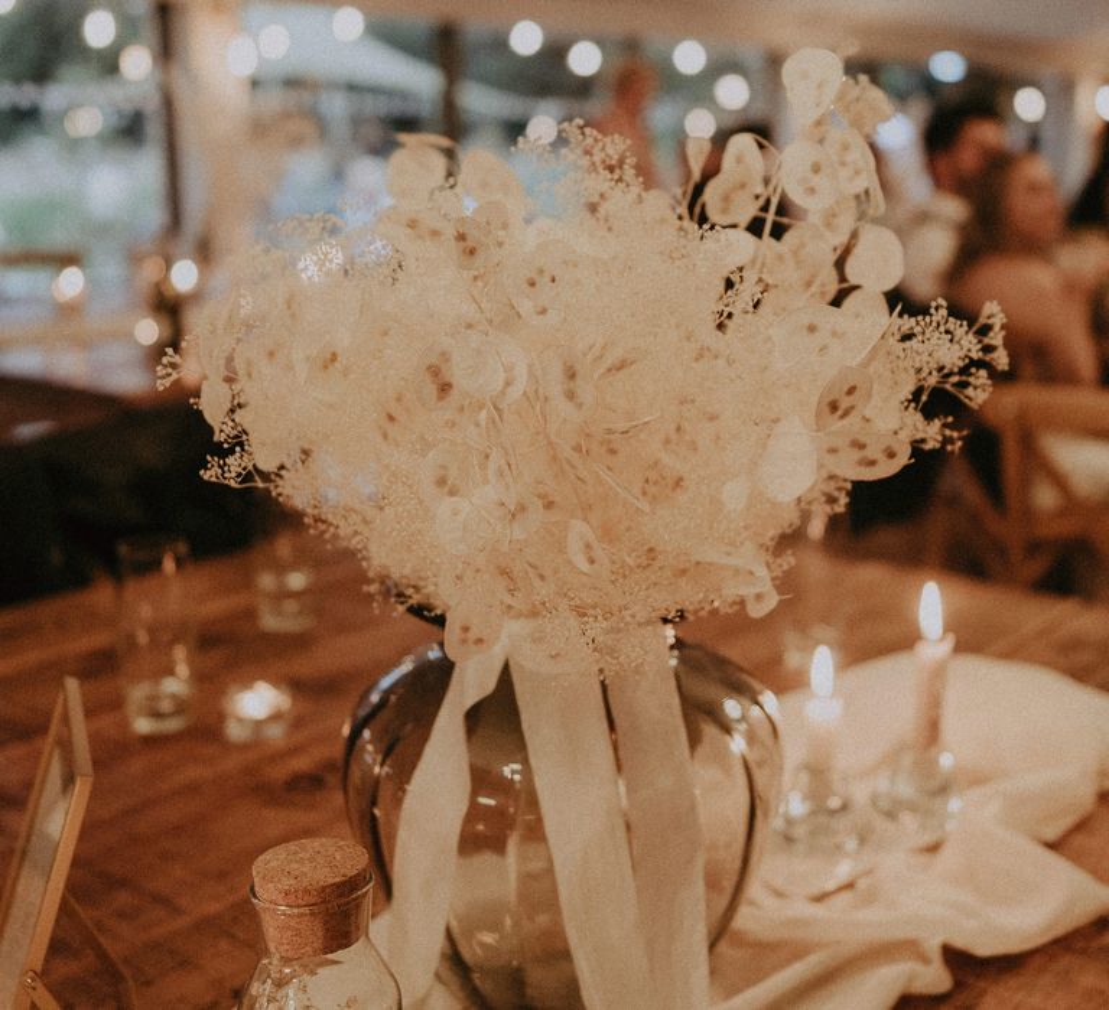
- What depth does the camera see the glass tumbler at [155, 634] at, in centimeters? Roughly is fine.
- Roughly 132 cm
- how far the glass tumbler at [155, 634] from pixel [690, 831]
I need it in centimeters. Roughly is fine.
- Roughly 51 cm
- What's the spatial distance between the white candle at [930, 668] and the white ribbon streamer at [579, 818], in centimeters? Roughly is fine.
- Roughly 32 cm
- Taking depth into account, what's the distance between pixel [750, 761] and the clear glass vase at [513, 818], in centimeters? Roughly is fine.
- Roughly 13 cm
